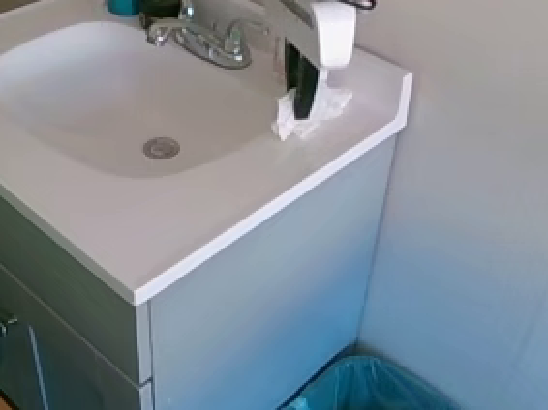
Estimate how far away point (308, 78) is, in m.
0.905
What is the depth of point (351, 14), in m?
0.813
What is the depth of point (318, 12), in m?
0.803
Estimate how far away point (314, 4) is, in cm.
80.4
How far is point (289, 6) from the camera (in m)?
0.898
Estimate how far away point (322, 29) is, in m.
0.808
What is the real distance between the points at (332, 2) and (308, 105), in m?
0.159
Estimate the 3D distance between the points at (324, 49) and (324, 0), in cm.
5.1
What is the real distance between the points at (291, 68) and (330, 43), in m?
0.135
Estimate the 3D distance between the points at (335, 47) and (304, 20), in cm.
5.7
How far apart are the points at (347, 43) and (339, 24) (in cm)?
2.4
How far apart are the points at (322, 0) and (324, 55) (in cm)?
5.7
